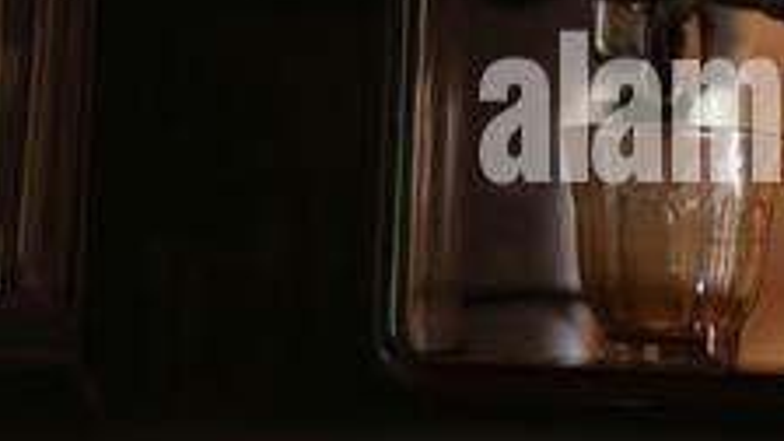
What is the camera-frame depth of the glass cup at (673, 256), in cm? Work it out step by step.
Edges: (577, 268), (764, 268)
Actual size parallel to the image plane ~ 6.8 cm
Size in pixels = 764 - 577 = 187 px
Focal length ~ 3840 px
Depth = focal length * actual size / size in pixels = 3840 * 6.8 / 187 = 139.6 cm
